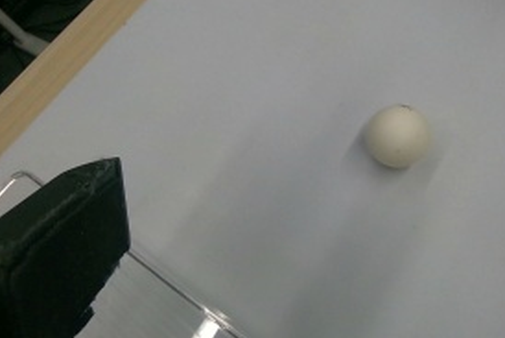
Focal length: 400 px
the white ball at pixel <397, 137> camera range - 0.243 m
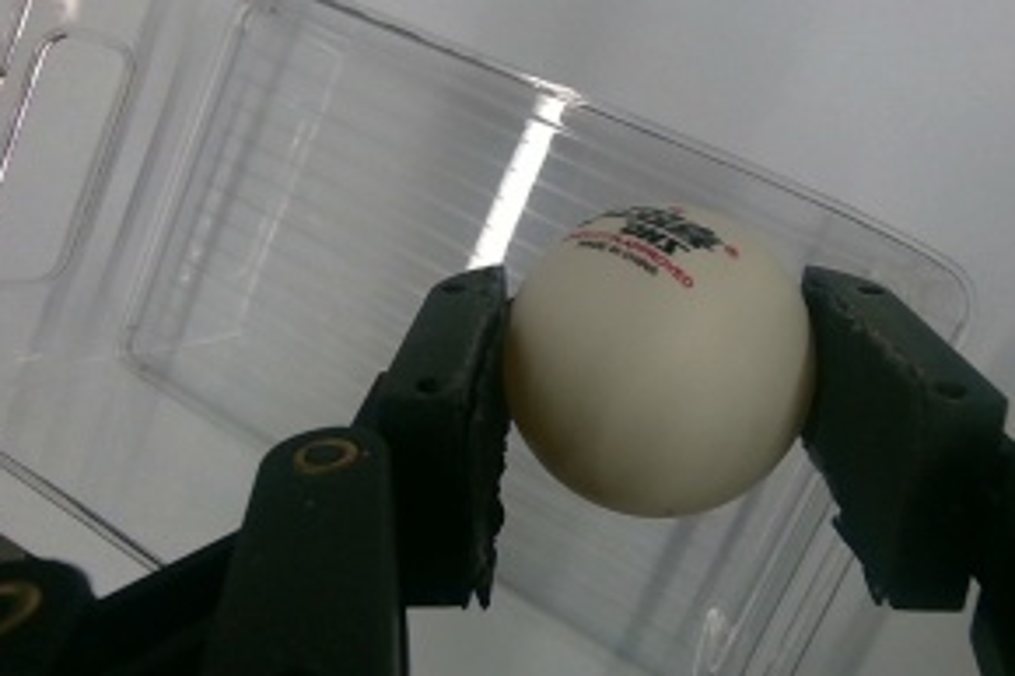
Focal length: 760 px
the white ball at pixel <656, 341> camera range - 0.071 m
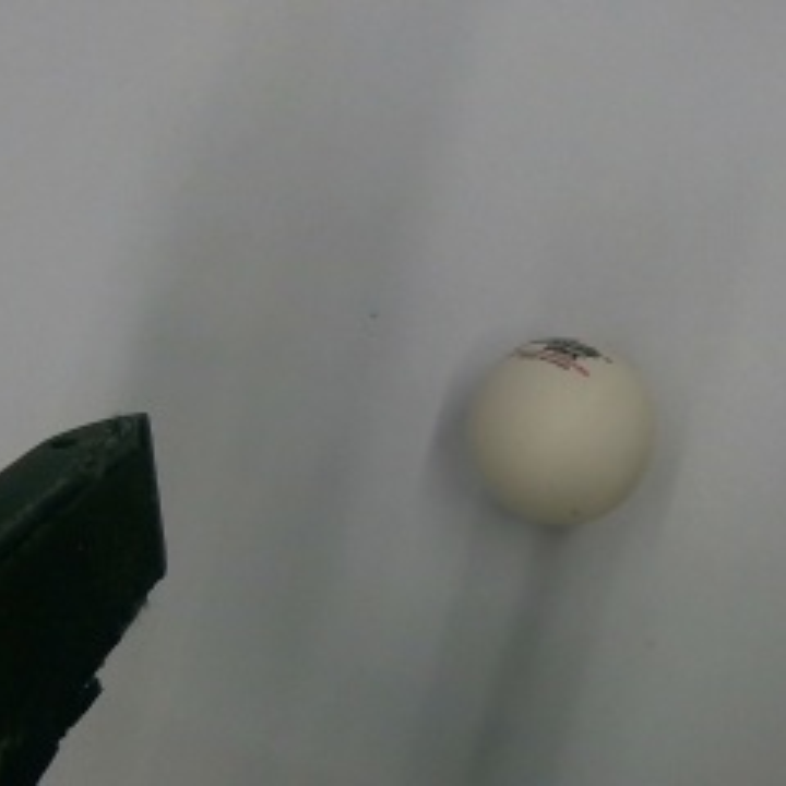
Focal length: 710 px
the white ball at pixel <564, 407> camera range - 0.140 m
